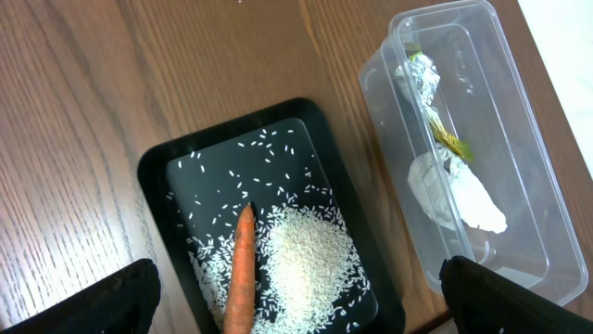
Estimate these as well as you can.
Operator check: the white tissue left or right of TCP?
Right
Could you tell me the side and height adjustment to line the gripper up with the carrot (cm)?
5.3 cm left and 16.1 cm down
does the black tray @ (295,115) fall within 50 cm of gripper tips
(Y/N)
Y
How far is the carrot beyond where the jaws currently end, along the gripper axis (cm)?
13.4 cm
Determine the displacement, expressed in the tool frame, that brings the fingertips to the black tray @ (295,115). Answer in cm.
0.3 cm left, 2.4 cm down and 25.5 cm forward
